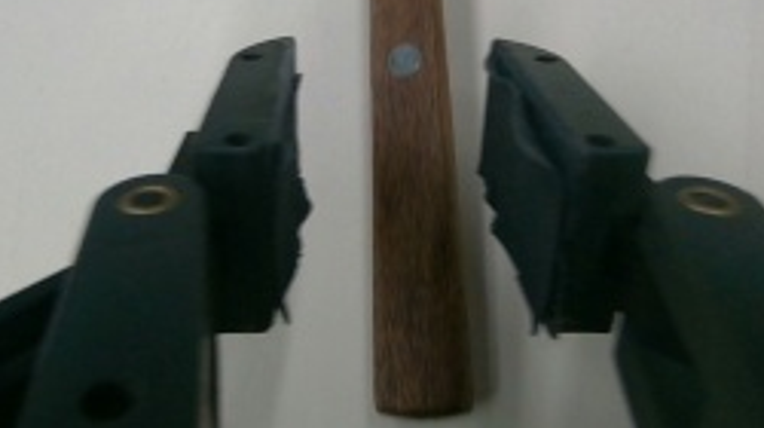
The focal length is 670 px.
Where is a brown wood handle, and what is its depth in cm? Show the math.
Position in the image: (423, 331)
Endpoints: (373, 156), (449, 151)
Apparent span = √((449 - 373)² + (156 - 151)²) = 76 px
Real span ≈ 1.4 cm
Distance = focal length · real span / apparent span = 670 · 1.4 / 76 = 12.3 cm
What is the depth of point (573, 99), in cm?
8.7
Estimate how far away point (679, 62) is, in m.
0.124
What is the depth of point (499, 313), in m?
0.118
